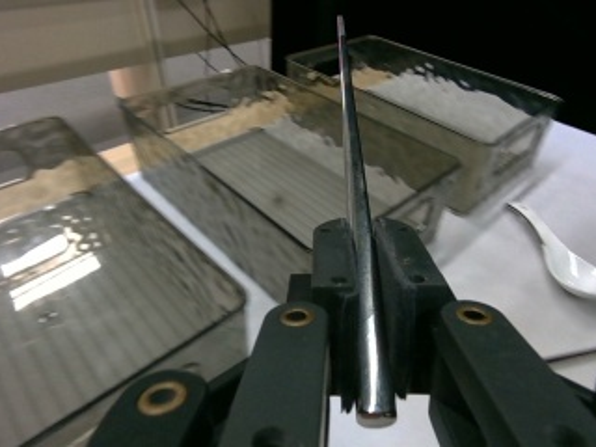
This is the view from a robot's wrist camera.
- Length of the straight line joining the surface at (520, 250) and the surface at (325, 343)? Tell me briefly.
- Estimated: 32.6 cm.
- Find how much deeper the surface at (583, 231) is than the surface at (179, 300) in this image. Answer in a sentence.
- The surface at (583, 231) is farther by 6.1 cm.
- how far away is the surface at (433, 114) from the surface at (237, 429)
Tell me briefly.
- 52.3 cm or so.
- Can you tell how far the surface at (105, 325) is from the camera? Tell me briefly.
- Close to 27.4 cm.
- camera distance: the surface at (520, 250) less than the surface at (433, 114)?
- yes
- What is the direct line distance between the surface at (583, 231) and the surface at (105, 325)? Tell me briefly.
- About 40.0 cm.
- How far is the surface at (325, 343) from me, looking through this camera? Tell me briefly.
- 6.3 cm.
